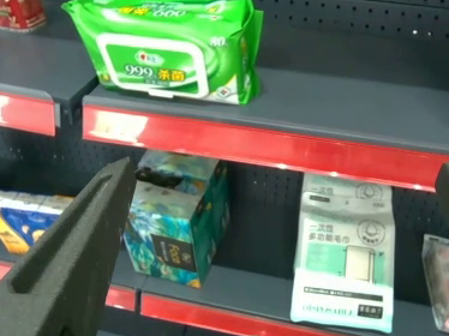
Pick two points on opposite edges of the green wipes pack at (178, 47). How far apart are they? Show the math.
Actual size ≈ 17.9 cm
Edge pixels: (84, 44), (258, 51)
Size in the image = √((258 − 84)² + (51 − 44)²) = 174 px
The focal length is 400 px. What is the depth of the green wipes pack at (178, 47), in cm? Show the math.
Distance = focal length × actual size / size in the image = 400 × 17.9 / 174 = 41.1 cm
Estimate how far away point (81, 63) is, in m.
0.48
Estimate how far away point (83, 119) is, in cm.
43.1
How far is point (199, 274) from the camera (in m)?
0.67
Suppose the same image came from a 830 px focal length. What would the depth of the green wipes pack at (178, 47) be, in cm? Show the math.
Distance = focal length × actual size / size in the image = 830 × 17.9 / 174 = 85.4 cm
